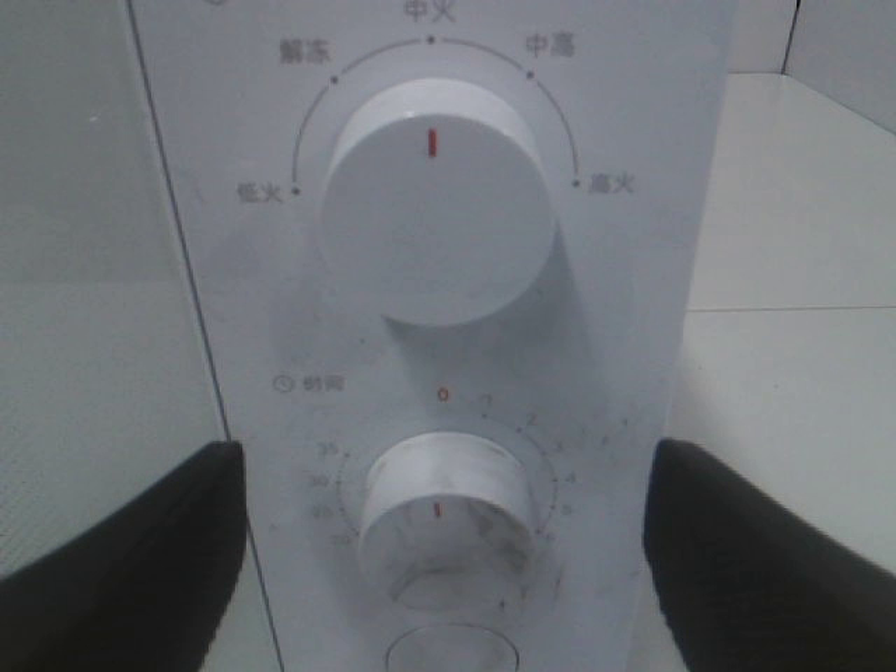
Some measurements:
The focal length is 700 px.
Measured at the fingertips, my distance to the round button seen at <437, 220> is 1.8 inches.
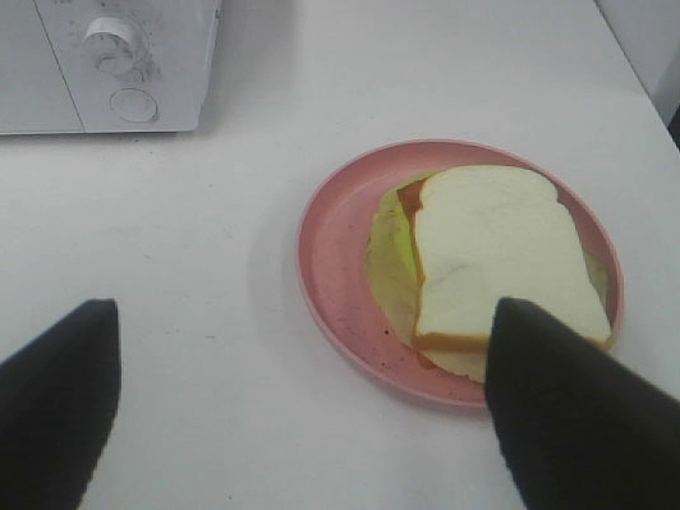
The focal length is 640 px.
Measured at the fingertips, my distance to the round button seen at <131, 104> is 16.4 inches.
